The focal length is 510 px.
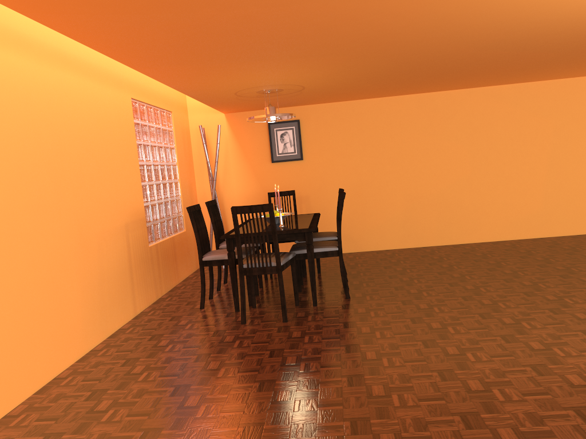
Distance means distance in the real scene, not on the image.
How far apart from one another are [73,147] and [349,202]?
3.31 m

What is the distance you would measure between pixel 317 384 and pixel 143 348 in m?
1.28

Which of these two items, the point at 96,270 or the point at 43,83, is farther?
the point at 96,270

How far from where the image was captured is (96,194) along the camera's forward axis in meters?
3.43

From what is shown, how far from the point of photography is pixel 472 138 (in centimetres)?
561

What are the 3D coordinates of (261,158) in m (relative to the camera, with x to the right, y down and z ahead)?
(-0.36, -0.70, 5.81)

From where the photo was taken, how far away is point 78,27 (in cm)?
225

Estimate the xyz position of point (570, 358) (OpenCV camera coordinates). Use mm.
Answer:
(1310, 655, 2397)

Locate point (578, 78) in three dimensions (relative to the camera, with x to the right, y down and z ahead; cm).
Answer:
(308, -152, 546)

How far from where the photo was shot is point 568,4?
2.61m

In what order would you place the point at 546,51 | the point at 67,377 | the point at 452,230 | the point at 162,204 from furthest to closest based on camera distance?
the point at 452,230 > the point at 162,204 > the point at 546,51 > the point at 67,377

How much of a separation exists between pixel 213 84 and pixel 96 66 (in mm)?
844

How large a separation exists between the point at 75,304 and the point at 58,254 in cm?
34

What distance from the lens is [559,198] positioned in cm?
560

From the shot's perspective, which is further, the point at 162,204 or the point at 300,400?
the point at 162,204

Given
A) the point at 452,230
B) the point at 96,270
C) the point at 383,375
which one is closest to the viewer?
the point at 383,375

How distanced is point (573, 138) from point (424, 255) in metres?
2.13

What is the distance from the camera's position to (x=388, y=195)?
226 inches

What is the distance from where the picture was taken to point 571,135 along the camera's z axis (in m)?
5.53

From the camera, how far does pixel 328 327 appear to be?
319 cm

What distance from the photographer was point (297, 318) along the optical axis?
3.44 meters

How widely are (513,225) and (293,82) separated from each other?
3.12 m

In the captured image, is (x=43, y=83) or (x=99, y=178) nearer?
(x=43, y=83)
